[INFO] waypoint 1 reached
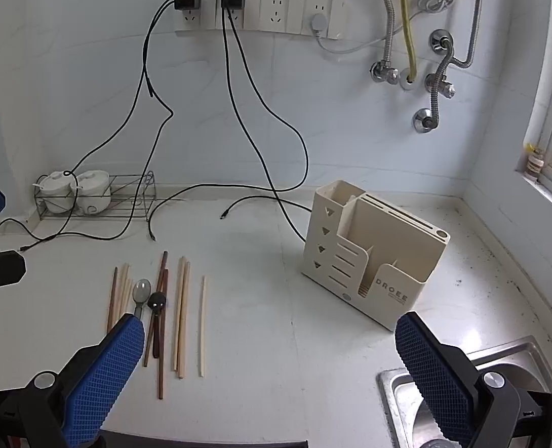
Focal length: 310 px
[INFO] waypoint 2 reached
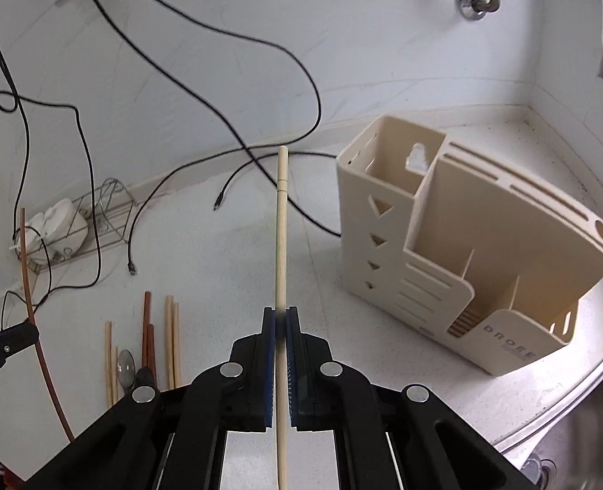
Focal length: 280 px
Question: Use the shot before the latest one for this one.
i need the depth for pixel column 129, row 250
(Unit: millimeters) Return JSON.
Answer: {"answer_mm": 579}

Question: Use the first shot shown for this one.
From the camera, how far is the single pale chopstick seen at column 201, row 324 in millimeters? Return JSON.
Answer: {"answer_mm": 453}

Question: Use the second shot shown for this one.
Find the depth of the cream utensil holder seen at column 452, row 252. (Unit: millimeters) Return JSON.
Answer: {"answer_mm": 207}

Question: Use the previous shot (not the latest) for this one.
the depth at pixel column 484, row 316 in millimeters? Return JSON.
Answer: {"answer_mm": 503}

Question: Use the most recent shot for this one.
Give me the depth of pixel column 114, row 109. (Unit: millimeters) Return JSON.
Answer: {"answer_mm": 315}

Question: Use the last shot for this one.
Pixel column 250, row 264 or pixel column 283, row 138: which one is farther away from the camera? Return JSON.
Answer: {"answer": "pixel column 283, row 138"}

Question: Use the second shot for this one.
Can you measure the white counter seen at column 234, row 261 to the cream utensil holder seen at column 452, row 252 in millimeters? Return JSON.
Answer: {"answer_mm": 255}

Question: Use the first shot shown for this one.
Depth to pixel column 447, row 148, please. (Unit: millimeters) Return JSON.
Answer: {"answer_mm": 736}

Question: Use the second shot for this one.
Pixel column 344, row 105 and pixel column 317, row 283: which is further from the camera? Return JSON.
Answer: {"answer": "pixel column 344, row 105"}

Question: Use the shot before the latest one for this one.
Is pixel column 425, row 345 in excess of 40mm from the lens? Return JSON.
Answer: {"answer": true}

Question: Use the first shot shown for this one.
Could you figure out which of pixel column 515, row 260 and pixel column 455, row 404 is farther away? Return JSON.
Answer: {"answer": "pixel column 515, row 260"}

